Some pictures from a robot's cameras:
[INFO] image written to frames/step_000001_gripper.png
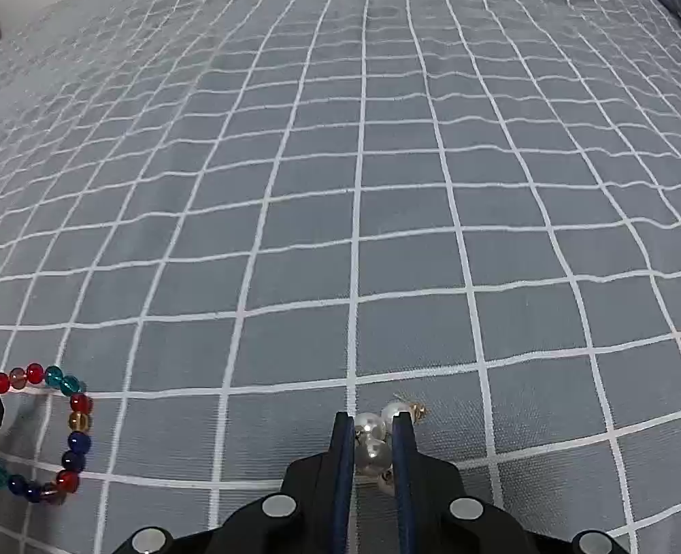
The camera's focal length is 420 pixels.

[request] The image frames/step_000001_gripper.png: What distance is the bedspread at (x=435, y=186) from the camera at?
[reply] That's 21.9 cm.
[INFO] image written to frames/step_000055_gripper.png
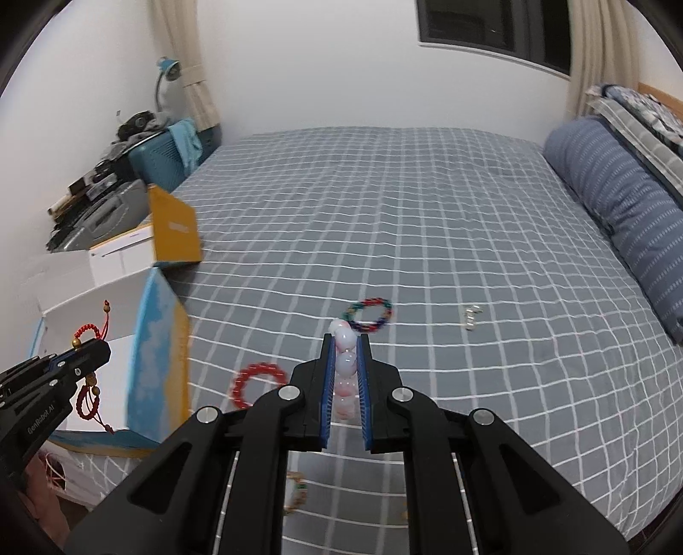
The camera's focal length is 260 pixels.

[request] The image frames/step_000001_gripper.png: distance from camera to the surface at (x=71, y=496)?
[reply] Approximately 13.0 cm.
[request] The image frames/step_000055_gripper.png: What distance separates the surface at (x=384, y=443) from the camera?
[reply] Approximately 6.2 cm.
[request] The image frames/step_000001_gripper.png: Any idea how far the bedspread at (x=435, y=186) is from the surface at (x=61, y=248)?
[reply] Just about 22.9 cm.
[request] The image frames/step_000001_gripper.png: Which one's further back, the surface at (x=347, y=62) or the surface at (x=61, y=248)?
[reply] The farther one is the surface at (x=347, y=62).
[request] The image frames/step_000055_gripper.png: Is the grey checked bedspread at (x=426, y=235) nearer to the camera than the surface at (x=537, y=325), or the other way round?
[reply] I'd say the surface at (x=537, y=325).
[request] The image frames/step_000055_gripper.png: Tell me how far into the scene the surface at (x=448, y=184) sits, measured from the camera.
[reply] I'd estimate 66.7 cm.
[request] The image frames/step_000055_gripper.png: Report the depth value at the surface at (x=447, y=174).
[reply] It's about 71.7 cm away.
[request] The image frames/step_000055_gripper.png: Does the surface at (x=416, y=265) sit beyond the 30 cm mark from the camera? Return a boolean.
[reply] True
